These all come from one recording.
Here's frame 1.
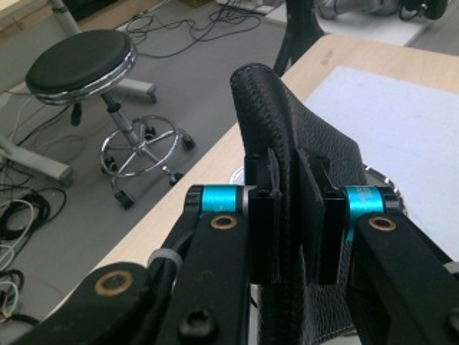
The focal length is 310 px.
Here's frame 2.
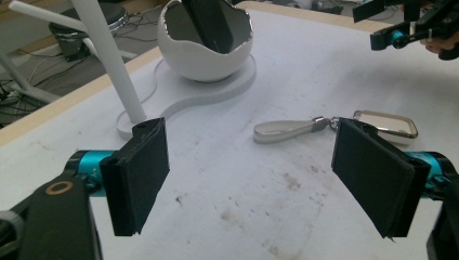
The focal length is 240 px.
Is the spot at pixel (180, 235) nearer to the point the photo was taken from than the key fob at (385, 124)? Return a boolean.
true
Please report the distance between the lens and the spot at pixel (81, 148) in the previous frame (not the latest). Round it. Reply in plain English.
The camera is 1.5 meters from the spot at pixel (81, 148) in the previous frame (not the latest).
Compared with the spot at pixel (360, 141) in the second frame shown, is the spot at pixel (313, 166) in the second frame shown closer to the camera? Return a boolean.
false
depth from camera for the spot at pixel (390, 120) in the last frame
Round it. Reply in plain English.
Roughly 0.3 meters.
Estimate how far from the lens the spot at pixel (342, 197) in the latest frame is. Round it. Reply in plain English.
Estimated at 0.2 meters.
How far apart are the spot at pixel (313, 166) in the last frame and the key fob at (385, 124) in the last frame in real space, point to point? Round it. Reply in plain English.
Estimated: 0.1 meters.
